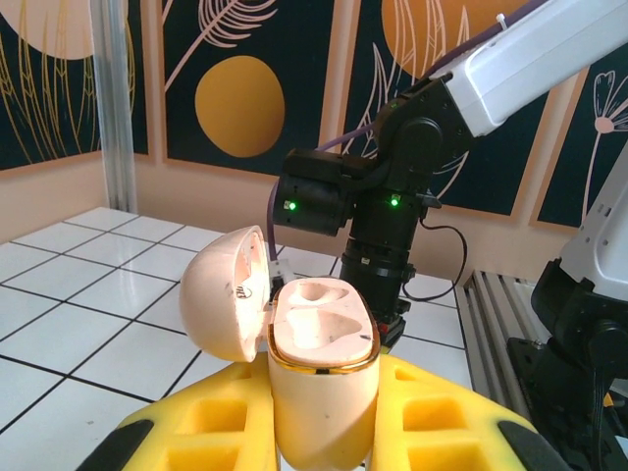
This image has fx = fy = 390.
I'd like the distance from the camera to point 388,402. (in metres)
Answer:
About 0.069 m from the camera.
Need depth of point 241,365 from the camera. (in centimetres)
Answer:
Somewhere near 8.1 cm.
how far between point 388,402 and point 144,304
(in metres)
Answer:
Best guess: 0.489 m.
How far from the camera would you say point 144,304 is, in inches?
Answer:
Roughly 19.6 in.
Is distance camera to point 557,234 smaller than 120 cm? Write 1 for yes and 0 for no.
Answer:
1
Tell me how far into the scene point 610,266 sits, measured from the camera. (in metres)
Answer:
0.325 m.
